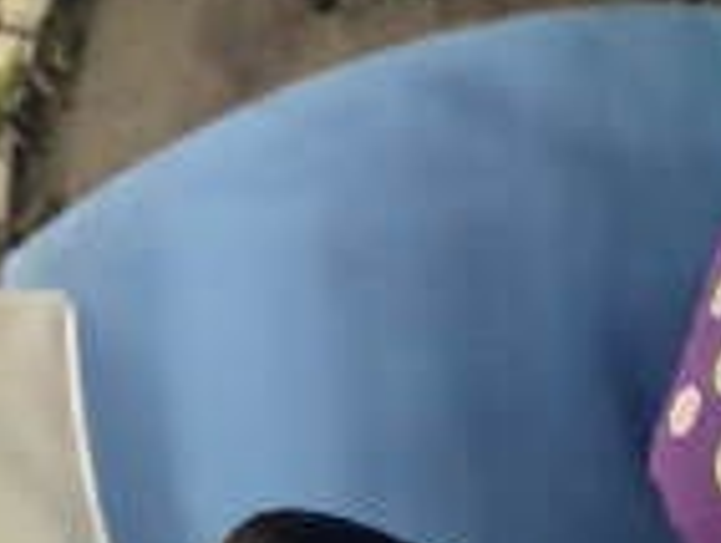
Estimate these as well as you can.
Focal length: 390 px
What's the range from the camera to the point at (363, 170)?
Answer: It's roughly 6.2 inches from the lens.
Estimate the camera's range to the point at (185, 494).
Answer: Estimated at 7.9 inches.
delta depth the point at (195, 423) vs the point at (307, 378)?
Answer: Just about 1.3 inches.
